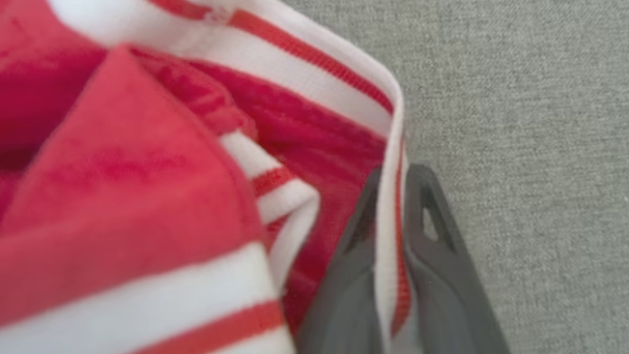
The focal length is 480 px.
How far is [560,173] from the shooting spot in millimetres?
108

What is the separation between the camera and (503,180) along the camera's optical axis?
0.109 meters

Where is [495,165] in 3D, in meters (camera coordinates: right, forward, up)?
(0.043, 0.110, 0.002)

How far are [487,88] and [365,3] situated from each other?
0.132ft

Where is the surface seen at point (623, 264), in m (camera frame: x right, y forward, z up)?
(0.073, 0.104, -0.022)

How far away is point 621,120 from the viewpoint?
10.8 centimetres

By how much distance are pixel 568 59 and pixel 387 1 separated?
51mm

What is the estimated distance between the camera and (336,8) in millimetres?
125

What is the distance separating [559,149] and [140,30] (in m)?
0.094

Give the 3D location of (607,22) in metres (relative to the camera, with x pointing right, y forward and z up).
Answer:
(0.079, 0.113, 0.041)

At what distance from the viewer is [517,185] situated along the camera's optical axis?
0.109 m

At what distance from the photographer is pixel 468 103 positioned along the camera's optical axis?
114 millimetres

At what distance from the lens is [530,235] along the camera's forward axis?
106 mm

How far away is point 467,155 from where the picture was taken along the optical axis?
4.39 inches

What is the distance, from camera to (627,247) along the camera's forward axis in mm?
104

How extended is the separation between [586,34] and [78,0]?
11.3 centimetres
